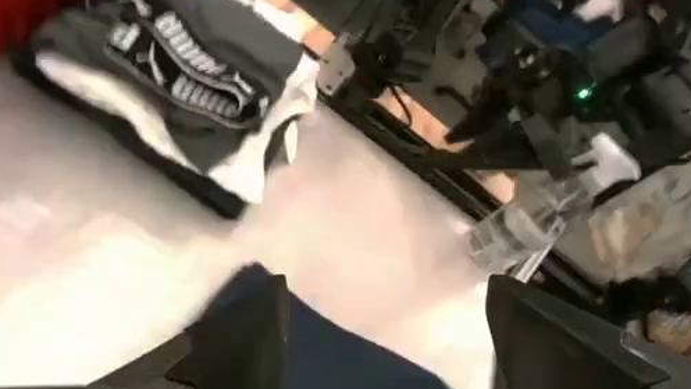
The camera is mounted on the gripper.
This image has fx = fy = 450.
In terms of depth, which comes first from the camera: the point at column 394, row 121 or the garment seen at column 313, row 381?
The garment seen at column 313, row 381.
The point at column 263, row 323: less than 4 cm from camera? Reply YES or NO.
NO.
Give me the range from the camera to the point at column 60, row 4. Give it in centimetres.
Approx. 49.9 cm.
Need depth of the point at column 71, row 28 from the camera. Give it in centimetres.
Approx. 40.6 cm.
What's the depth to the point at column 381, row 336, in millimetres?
Approx. 545 mm.
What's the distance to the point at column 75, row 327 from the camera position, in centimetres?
Approx. 38.1 cm.
